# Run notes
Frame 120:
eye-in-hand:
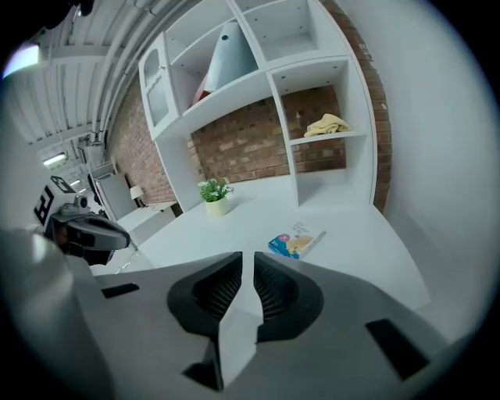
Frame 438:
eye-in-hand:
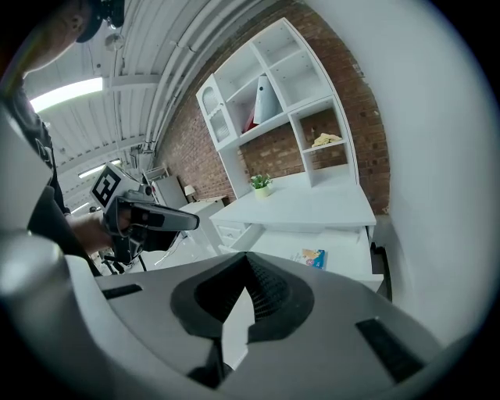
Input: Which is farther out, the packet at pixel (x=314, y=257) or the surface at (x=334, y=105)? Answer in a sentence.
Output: The farther one is the surface at (x=334, y=105).
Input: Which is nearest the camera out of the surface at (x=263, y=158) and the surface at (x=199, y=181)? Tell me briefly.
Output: the surface at (x=263, y=158)
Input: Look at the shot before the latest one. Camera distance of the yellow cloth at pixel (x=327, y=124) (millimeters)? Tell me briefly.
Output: Close to 296 mm.
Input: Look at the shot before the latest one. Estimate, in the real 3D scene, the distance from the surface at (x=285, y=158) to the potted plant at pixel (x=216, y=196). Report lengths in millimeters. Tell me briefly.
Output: Estimated: 453 mm.
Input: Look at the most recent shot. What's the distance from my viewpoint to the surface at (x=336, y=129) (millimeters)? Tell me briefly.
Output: Roughly 699 mm from the viewpoint.
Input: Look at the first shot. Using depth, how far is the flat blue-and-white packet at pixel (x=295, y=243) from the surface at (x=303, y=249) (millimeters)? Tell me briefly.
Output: 25 mm or so.
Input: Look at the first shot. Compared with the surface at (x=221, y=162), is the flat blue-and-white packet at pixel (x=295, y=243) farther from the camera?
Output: No.
